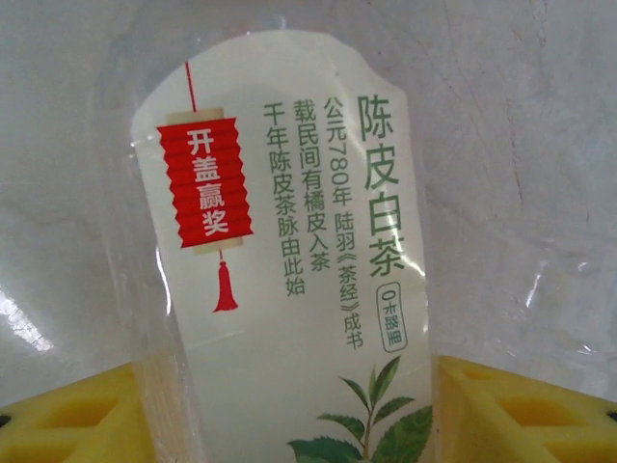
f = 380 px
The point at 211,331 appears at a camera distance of 6.6cm.
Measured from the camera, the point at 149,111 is 6.1cm away.
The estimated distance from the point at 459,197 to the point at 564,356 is 9.9cm.
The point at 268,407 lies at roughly 6.9cm from the camera.
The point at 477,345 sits 15.5cm from the camera.
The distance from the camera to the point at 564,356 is 17.3cm.
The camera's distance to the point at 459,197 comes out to 14.3cm.
